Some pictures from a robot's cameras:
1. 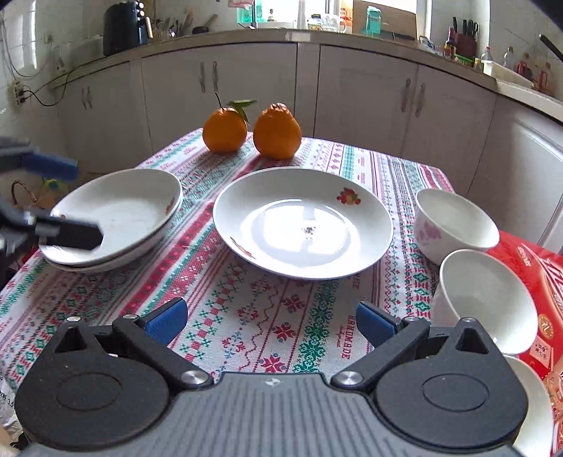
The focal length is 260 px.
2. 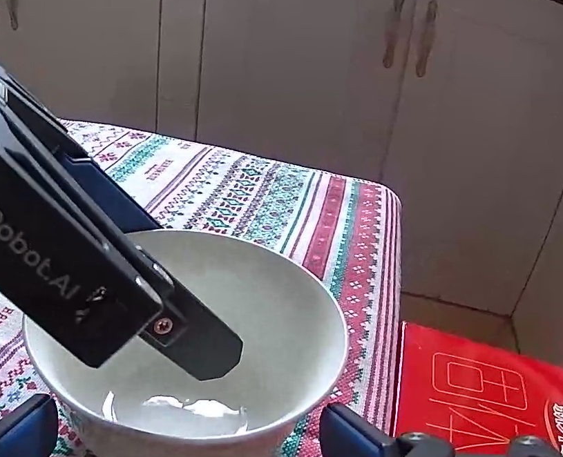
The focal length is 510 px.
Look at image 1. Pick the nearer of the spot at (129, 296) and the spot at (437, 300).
spot at (437, 300)

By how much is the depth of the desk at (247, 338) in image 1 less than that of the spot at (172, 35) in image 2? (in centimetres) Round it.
75

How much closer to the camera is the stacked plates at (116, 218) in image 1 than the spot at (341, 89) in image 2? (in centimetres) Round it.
66

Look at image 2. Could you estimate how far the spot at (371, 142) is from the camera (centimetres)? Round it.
98

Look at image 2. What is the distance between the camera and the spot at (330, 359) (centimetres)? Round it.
16

